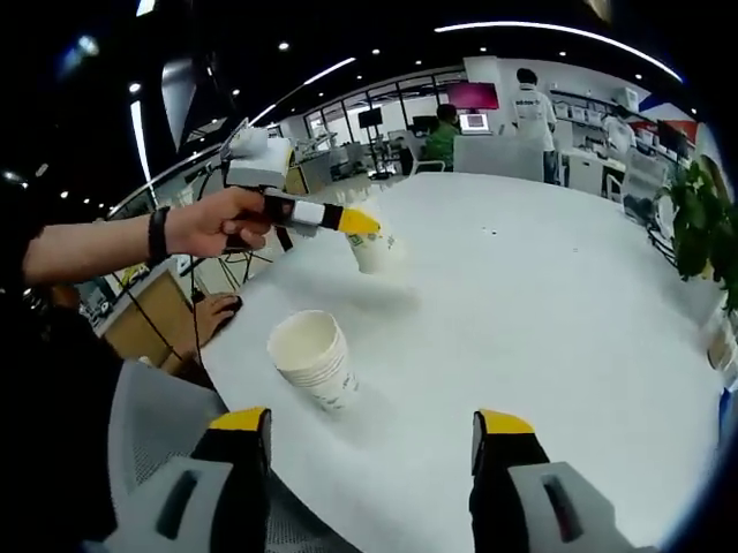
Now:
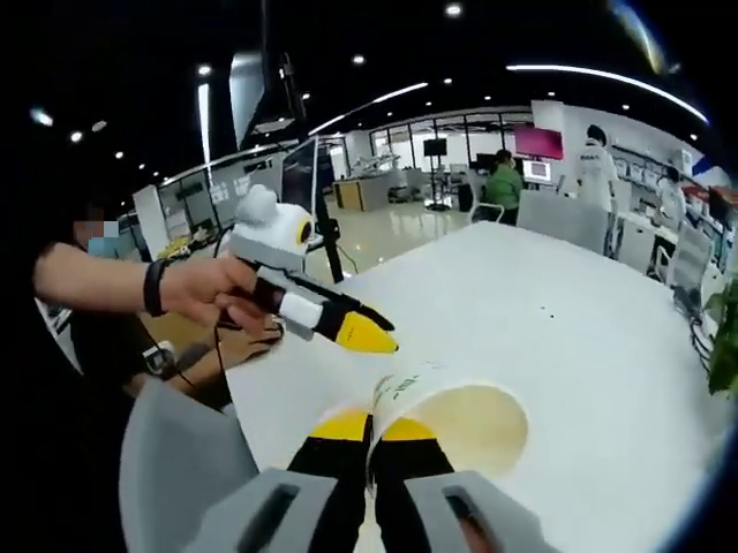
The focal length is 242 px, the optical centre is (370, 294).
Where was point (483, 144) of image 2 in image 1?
[419, 107]
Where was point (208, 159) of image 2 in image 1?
[148, 178]
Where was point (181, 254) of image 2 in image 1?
[141, 273]
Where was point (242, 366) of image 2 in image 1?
[212, 340]
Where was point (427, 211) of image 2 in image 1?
[371, 181]
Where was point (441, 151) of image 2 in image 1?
[376, 121]
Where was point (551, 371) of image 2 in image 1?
[505, 275]
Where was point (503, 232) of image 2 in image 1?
[443, 176]
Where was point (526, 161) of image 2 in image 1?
[462, 116]
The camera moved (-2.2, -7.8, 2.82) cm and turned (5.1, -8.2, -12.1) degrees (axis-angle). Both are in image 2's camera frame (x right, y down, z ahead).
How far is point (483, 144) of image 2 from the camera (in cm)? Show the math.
Same point in image 1: (419, 107)
Lens distortion: too large to triangulate
Depth: about 365.7 cm
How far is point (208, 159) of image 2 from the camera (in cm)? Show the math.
Same point in image 1: (148, 178)
Lens distortion: too large to triangulate
Depth: about 401.6 cm
